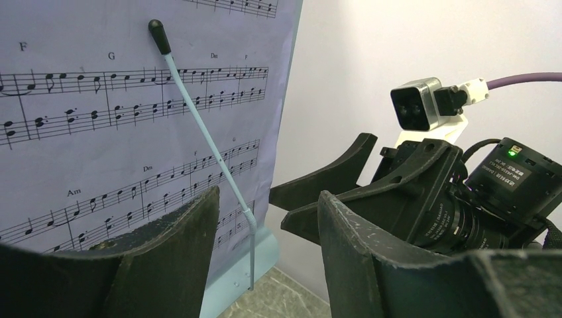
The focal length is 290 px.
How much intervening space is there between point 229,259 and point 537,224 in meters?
0.245

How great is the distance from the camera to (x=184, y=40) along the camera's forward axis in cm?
13.2

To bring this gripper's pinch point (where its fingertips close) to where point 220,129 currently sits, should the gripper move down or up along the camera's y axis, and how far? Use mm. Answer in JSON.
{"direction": "up", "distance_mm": 37}

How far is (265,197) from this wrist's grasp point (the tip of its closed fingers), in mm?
102

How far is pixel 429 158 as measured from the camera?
192mm

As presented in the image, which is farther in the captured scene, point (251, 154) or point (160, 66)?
point (251, 154)

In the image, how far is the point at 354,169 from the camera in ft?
0.926

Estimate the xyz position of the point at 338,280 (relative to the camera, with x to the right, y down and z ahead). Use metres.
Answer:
(0.020, 0.040, 0.096)

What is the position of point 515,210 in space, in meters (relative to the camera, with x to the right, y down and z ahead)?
(0.182, 0.038, 0.218)

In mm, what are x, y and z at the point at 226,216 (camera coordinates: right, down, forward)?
(-40, 42, 214)

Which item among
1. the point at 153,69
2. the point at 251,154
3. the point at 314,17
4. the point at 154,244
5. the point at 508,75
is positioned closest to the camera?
the point at 154,244

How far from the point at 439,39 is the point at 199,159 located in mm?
598

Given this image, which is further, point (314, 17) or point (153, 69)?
point (314, 17)

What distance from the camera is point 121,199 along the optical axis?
136mm

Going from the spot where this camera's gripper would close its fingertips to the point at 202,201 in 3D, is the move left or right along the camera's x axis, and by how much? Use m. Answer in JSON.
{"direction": "left", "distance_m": 0.026}

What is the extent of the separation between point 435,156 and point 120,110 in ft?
0.612

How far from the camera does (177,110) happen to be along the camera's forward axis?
0.474ft

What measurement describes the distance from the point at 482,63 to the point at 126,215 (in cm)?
65.6

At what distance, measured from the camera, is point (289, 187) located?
0.879 feet

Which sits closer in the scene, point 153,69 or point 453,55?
point 153,69

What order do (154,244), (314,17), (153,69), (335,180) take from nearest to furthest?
(154,244)
(153,69)
(335,180)
(314,17)

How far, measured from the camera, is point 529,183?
214 mm

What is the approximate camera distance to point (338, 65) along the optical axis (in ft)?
2.209

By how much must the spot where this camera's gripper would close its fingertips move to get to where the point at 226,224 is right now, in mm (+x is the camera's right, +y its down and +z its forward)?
(-34, 31, 67)

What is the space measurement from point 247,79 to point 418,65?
1.787ft

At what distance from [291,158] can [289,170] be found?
0.037 m

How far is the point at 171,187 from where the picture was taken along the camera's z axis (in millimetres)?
159
